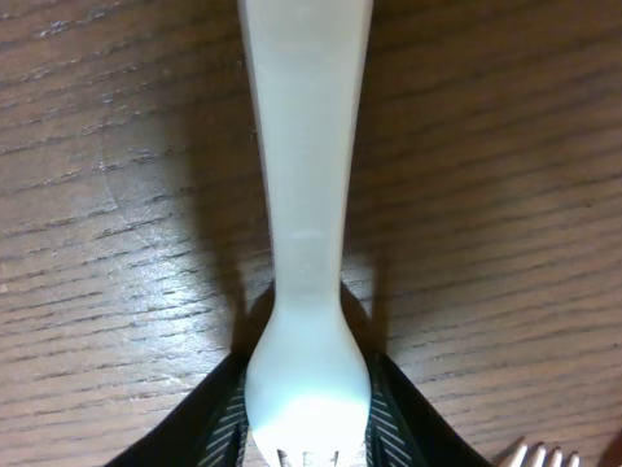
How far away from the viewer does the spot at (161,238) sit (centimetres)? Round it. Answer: 8 cm
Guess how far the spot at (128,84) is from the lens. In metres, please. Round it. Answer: 0.07 m
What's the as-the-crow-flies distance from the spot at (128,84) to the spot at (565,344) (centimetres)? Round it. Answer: 10 cm
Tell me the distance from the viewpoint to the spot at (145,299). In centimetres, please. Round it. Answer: 9 cm
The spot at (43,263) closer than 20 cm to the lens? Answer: yes
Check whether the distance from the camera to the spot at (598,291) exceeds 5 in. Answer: no
